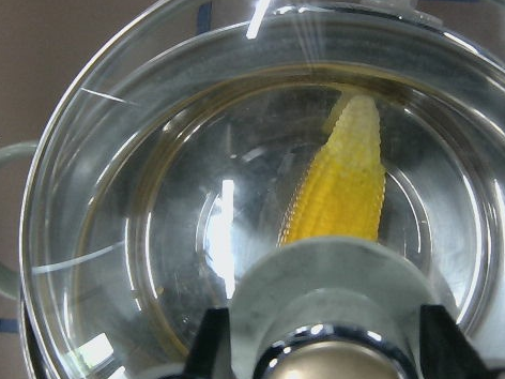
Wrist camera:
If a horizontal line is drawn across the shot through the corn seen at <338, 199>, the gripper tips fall below it.
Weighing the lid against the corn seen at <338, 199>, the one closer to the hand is the corn.
